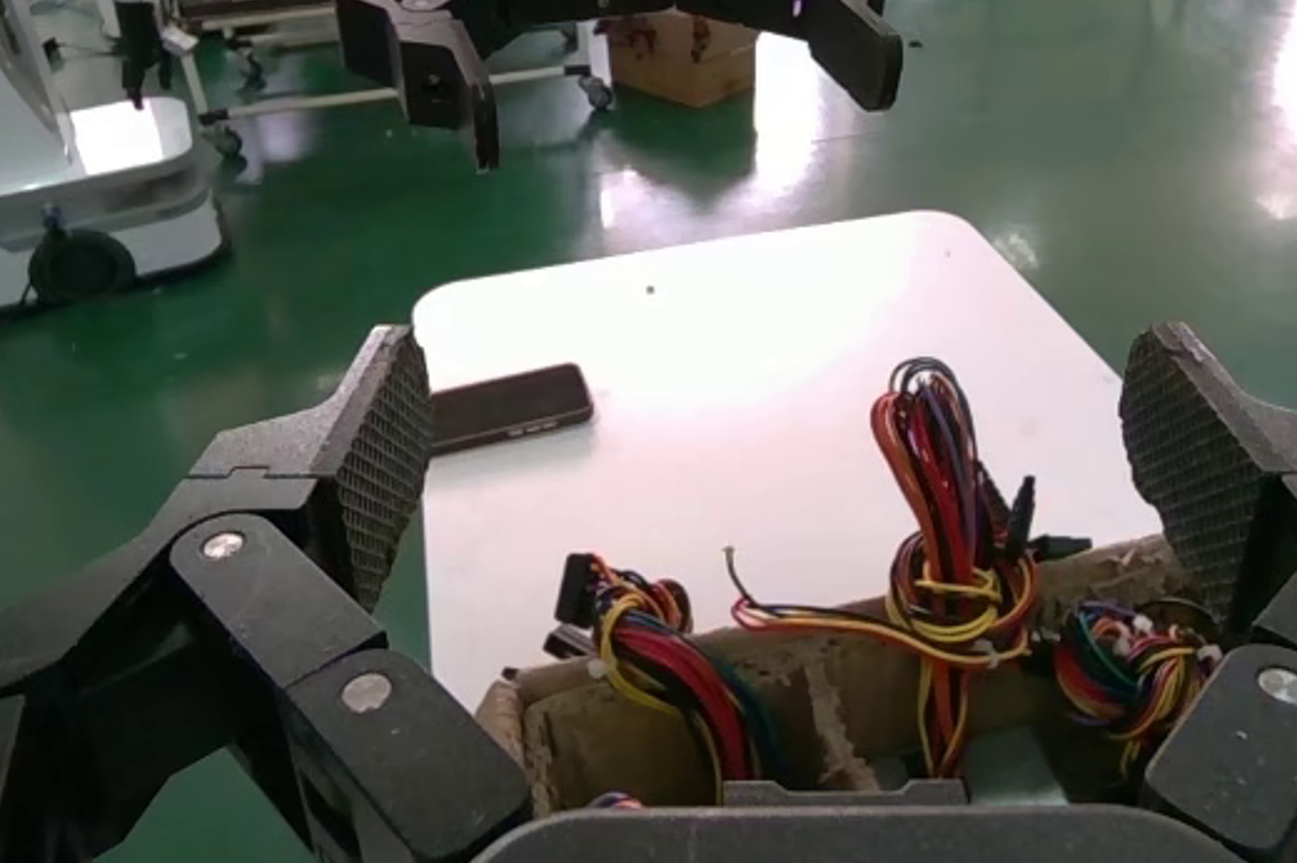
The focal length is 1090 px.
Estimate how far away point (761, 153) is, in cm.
296.5
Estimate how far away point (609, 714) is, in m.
0.362
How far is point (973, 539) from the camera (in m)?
0.348
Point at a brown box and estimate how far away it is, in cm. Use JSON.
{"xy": [679, 56], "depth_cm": 312.3}
